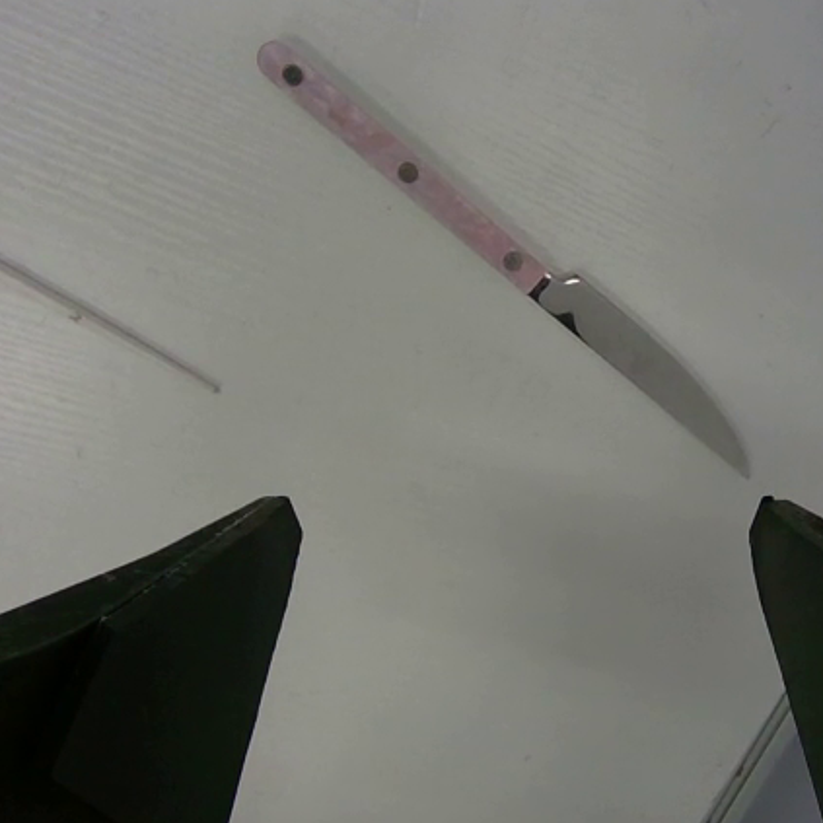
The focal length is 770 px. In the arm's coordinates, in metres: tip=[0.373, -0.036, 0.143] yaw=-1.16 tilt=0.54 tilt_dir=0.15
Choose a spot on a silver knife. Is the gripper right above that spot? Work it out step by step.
Silver knife: pixel (571, 298)
Going straight down, the gripper lands at: (465, 340)
Error right in the image ≈ 0.039 m
Error up in the image ≈ 0.015 m
Image right, in the arm's axes = (cos(yaw), sin(yaw)) = (cos(-1.16), sin(-1.16)) = (0.399, -0.917)
Image up, in the arm's axes = (-sin(yaw), cos(yaw)) = (0.917, 0.399)
Move = error right × image right + error up × image up = 0.039 × (0.399, -0.917) + 0.015 × (0.917, 0.399) = (0.029, -0.030) m
Target = tip + move = (0.373, -0.036) + (0.029, -0.030) = (0.402, -0.066) m
Length of the move = √(0.029² + (-0.030)²) = 0.042 m
Lined up (within 0.02 m)? 0.042 ≥ 0.02, so no
